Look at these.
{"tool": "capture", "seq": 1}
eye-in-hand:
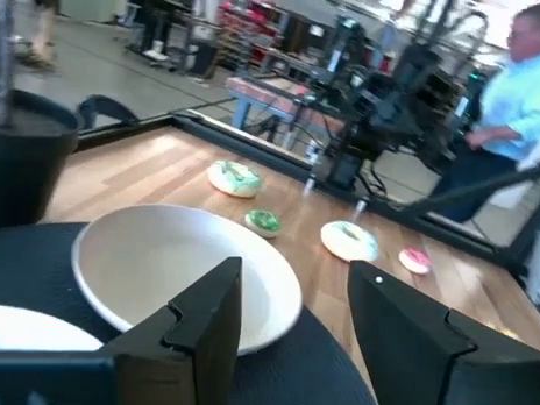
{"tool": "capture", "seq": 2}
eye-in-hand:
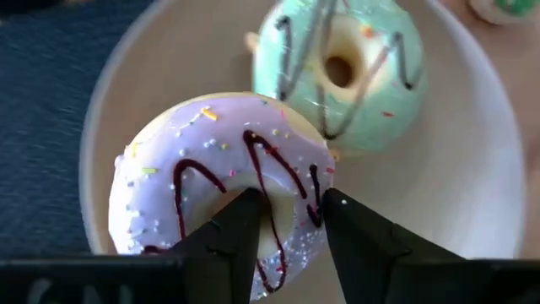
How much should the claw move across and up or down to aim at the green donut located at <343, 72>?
0.024m to the right, then 0.048m up

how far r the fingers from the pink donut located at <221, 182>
about 0.034m

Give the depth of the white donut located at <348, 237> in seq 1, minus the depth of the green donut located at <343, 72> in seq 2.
0.395m

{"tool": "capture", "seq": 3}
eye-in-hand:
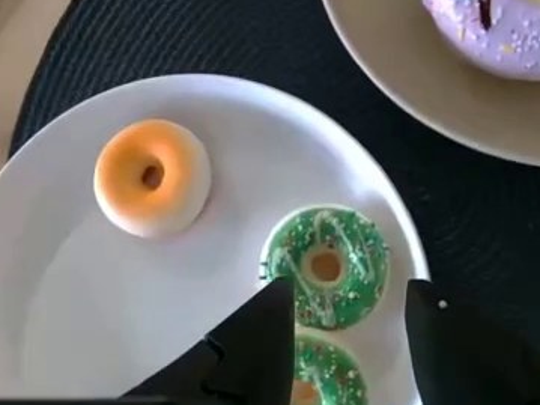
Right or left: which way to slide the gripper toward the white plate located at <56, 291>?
left

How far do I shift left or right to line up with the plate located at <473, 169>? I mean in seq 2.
0.100m to the right

